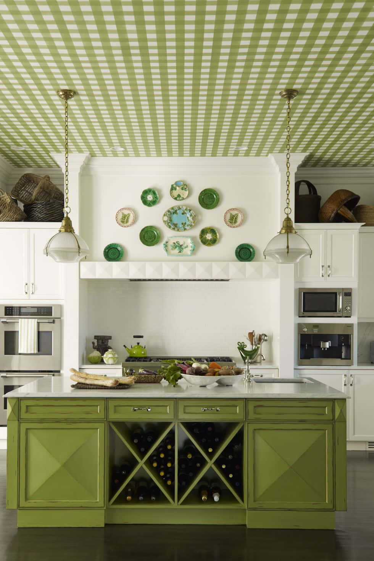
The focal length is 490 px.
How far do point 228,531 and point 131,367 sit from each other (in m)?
2.32

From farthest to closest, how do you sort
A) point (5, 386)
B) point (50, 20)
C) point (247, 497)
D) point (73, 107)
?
point (5, 386) > point (73, 107) > point (247, 497) > point (50, 20)

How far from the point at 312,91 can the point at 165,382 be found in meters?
2.52

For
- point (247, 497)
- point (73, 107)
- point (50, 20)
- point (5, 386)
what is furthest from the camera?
point (5, 386)

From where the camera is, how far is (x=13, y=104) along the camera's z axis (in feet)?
13.2

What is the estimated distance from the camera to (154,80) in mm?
3584

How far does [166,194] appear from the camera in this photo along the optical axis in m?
5.52

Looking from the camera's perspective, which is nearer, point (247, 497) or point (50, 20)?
point (50, 20)

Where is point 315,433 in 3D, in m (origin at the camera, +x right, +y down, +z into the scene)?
(0.87, 1.04, 3.35)

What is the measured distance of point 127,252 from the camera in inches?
217

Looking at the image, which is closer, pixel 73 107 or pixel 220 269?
pixel 73 107

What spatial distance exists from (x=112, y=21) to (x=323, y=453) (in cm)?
303

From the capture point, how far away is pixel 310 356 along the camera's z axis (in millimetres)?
5344

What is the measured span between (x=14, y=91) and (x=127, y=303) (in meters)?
2.85

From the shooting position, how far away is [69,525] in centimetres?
334

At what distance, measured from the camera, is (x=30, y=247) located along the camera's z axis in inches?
210

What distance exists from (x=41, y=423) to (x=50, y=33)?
250 cm

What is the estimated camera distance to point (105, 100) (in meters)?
3.94

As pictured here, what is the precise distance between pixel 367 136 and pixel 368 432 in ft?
10.1

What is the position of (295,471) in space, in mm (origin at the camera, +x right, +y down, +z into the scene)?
(730, 1289, 3324)

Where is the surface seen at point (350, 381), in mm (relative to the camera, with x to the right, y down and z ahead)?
(1754, 1089, 5293)

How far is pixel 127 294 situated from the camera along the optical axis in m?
5.96
